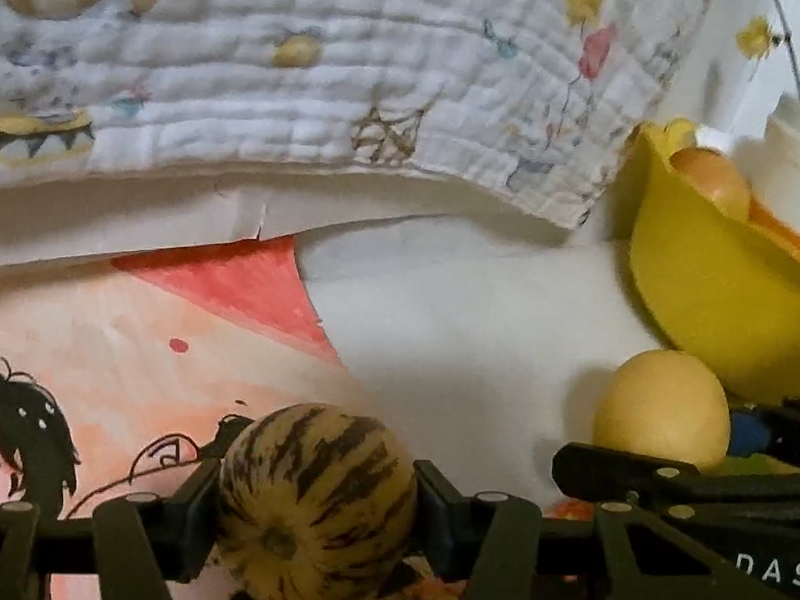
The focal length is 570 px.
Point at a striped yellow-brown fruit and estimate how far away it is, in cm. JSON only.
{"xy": [317, 513], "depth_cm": 11.1}
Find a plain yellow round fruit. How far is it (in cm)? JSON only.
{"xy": [662, 406], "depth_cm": 16.5}
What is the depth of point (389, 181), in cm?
23.7
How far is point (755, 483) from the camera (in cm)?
11.3
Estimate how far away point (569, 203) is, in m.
0.28
